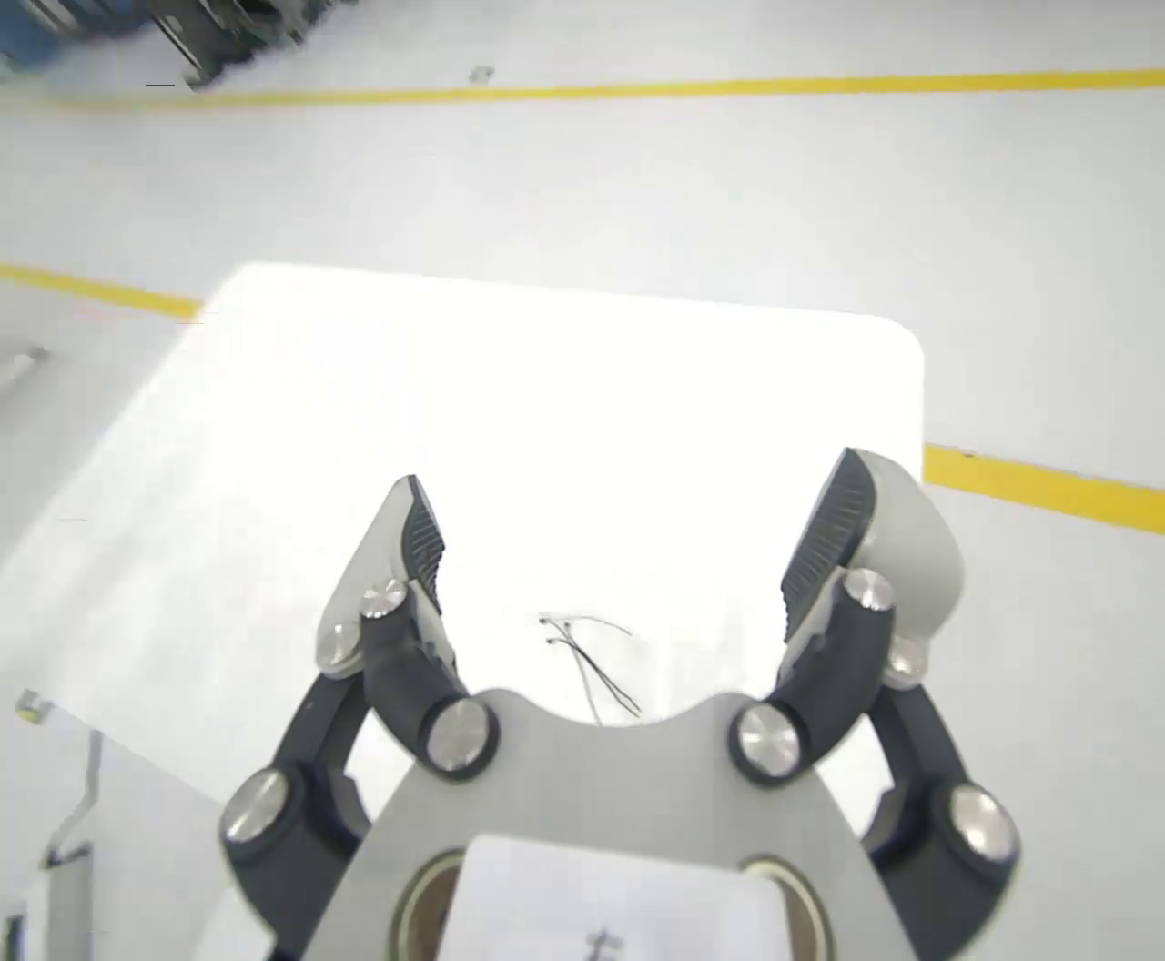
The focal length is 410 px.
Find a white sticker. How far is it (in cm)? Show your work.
Pixel: (528, 899)
Edges: (454, 898), (783, 898)
Apparent size = 783 - 454 = 329 px
Actual size ≈ 3.5 cm
Depth = focal length * actual size / apparent size = 410 * 3.5 / 329 = 4.4 cm
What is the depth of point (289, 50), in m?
2.637
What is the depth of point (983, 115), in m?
1.370
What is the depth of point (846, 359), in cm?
41.1
